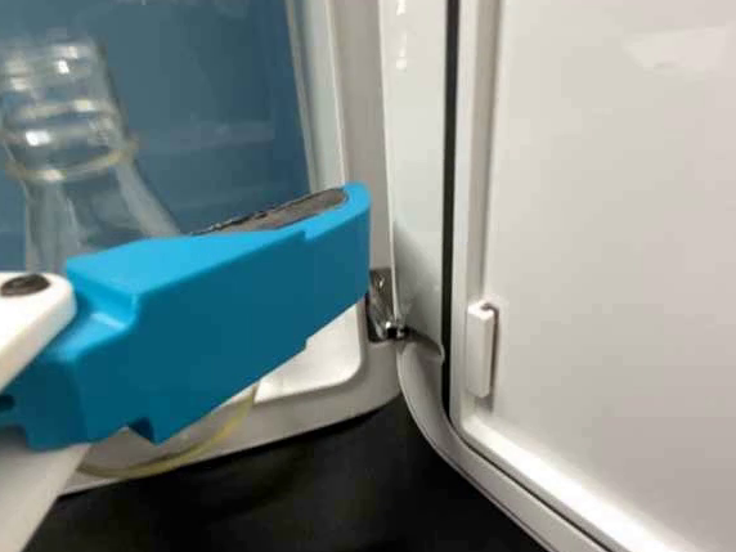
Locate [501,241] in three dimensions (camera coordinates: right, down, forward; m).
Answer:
(0.039, -0.010, 0.163)

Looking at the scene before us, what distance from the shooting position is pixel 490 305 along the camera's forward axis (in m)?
0.176

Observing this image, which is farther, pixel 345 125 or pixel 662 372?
pixel 345 125

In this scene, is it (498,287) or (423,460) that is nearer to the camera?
(498,287)

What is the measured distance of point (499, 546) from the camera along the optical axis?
0.648 feet

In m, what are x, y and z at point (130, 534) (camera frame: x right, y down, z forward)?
(-0.090, 0.098, 0.215)

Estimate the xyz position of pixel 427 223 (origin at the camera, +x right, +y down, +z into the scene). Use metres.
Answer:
(0.019, -0.017, 0.178)

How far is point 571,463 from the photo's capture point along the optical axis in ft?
0.570

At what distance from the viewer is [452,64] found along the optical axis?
146 mm

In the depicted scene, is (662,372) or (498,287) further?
(498,287)

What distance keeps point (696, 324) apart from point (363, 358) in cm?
13.6

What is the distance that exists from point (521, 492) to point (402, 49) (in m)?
0.147

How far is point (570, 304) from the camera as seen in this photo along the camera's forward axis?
0.497 feet

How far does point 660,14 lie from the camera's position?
11.0 centimetres

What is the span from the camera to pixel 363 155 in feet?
0.622

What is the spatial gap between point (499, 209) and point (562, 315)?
3.4cm

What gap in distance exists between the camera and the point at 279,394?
0.770 ft

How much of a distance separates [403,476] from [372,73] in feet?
0.499

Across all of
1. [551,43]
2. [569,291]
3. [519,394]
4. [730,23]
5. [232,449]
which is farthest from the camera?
[232,449]

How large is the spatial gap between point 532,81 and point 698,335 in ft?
0.230

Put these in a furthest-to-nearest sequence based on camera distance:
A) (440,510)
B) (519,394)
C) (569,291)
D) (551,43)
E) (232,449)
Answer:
(232,449)
(440,510)
(519,394)
(569,291)
(551,43)

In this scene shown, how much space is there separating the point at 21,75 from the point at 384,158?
0.105 m

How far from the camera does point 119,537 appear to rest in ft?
0.703
